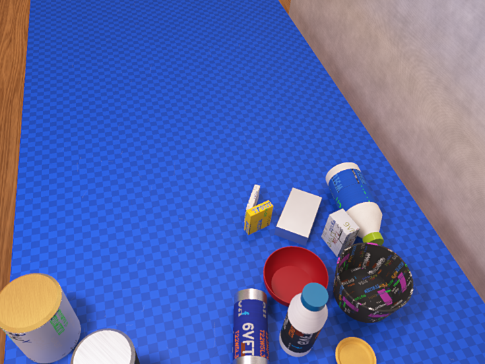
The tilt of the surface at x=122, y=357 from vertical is 90 deg.
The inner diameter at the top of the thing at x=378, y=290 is 4 inches.
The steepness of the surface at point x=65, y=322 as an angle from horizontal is 90 deg.
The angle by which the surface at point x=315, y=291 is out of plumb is 90 deg.
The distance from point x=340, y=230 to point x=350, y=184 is 4 inches.
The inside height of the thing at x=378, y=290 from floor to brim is 2 inches.
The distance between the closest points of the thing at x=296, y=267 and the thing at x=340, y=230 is 2 inches.
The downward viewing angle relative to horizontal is 49 deg.
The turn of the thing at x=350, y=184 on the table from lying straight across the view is 79 deg.
